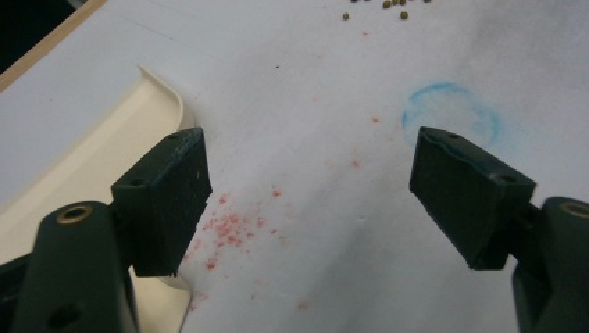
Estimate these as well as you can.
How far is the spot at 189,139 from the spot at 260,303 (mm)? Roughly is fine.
~88 mm.
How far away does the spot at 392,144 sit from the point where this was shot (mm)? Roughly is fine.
~161 mm.
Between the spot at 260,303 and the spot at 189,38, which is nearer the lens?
The spot at 260,303.
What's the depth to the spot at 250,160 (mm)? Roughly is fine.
~183 mm.
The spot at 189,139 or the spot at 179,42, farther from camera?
The spot at 179,42.
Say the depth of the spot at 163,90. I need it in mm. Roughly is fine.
~220 mm.
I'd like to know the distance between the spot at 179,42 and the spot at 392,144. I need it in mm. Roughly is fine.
~210 mm.
